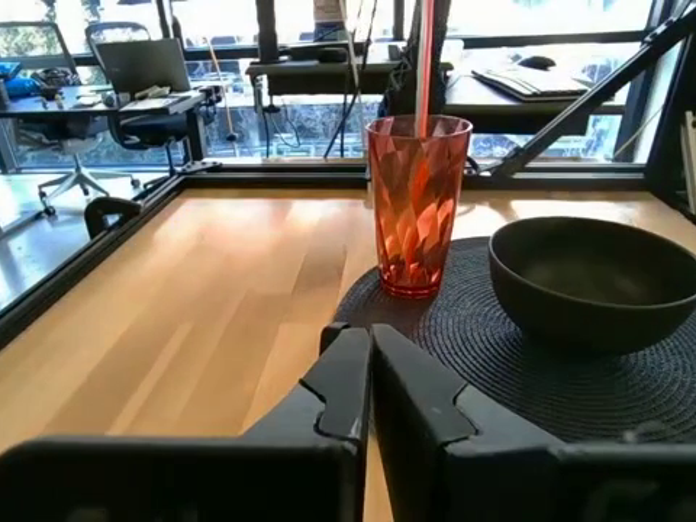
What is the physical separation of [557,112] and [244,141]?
254.6cm

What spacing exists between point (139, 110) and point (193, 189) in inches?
48.36

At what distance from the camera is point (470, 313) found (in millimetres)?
436

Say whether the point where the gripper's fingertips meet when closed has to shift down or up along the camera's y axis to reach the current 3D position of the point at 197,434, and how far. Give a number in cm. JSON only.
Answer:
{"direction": "down", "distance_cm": 10.0}

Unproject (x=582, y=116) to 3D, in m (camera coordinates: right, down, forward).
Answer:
(0.335, -0.207, 0.695)

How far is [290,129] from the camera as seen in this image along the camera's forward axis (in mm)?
3077

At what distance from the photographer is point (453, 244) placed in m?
0.567

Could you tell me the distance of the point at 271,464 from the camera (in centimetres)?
3.4

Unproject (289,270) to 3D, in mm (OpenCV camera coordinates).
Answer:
(-67, 11, 524)

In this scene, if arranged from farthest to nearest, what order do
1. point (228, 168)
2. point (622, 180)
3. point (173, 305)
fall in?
point (228, 168) > point (622, 180) > point (173, 305)

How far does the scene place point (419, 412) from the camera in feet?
0.217

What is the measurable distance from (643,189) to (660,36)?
203mm

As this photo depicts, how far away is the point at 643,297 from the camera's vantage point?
0.389 metres

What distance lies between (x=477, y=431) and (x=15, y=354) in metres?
0.454

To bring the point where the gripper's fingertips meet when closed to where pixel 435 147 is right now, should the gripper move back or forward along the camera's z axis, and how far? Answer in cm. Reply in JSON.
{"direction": "forward", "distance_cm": 28.1}

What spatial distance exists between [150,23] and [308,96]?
2.486m

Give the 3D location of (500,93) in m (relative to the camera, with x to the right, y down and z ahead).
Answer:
(0.322, -0.355, 1.015)

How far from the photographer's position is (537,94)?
3.047 feet

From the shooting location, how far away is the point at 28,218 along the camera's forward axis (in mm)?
2678

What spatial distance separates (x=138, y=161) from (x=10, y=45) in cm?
102.8

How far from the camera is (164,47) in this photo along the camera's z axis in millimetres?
1961

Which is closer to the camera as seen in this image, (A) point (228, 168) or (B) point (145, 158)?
(A) point (228, 168)

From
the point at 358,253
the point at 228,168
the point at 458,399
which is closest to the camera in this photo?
the point at 458,399

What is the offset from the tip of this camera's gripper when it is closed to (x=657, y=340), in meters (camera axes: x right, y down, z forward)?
(0.213, 0.035, 0.230)

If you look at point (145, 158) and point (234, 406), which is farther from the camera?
point (145, 158)

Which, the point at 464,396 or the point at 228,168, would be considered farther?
the point at 228,168

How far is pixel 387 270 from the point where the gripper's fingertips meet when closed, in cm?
36.3
